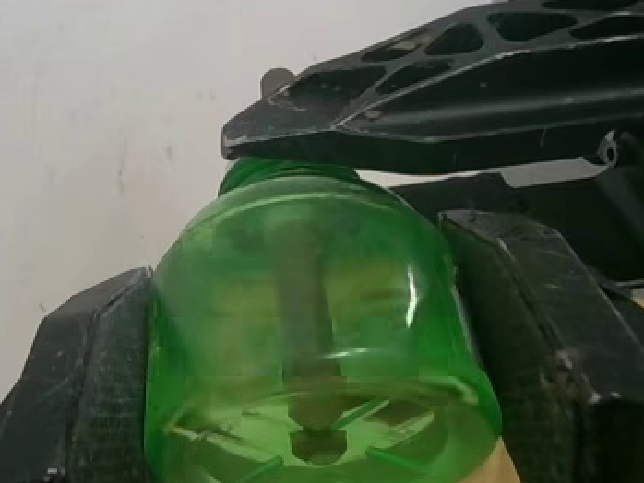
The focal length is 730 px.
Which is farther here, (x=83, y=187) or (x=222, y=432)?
(x=83, y=187)

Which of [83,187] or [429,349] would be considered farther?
[83,187]

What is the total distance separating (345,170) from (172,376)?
3.6 centimetres

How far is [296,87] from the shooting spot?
102mm

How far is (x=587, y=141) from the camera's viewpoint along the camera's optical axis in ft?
0.328

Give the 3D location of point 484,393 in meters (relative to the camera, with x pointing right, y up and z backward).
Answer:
(0.018, -0.017, -0.084)

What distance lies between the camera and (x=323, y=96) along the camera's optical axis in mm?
101

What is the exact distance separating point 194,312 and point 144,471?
0.019 meters

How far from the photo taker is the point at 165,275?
0.296 feet

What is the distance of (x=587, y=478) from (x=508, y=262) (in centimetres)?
2.5

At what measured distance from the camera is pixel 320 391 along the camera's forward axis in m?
0.078

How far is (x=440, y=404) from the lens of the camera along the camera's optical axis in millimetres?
84

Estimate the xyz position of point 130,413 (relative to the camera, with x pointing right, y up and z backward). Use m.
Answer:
(-0.021, -0.019, -0.079)

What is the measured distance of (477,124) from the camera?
9.5cm

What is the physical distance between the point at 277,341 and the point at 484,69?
0.044 meters

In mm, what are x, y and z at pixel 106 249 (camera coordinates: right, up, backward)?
(-90, -4, -298)

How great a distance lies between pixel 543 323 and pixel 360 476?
1.39 inches

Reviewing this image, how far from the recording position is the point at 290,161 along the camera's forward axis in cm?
9.7

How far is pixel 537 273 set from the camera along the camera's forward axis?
81 mm

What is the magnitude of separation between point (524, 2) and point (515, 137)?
25 mm
